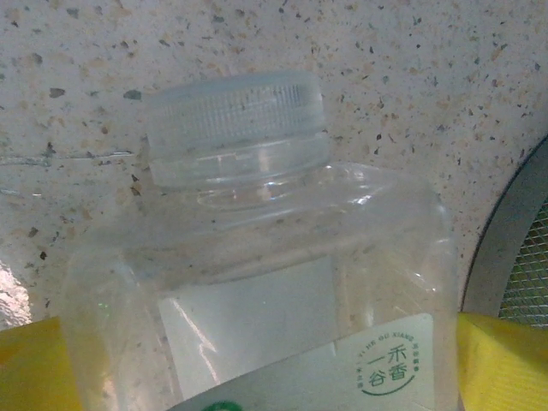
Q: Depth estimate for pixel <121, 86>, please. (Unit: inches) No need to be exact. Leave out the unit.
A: 4
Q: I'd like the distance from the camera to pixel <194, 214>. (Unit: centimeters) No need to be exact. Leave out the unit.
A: 11
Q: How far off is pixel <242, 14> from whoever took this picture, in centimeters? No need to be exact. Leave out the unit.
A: 10
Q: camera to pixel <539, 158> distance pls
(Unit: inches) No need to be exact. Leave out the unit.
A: 6
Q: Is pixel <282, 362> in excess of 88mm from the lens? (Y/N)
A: N
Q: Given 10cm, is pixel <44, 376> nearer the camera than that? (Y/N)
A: Y
